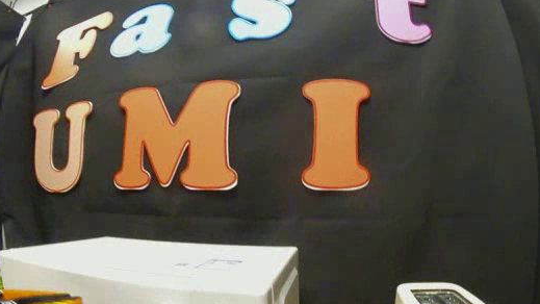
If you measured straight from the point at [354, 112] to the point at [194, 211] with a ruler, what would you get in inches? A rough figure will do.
~19 inches

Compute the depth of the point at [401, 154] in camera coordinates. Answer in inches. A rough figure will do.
~30 inches

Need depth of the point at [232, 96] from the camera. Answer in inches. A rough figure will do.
~33 inches

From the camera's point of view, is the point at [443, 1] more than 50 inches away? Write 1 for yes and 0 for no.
0

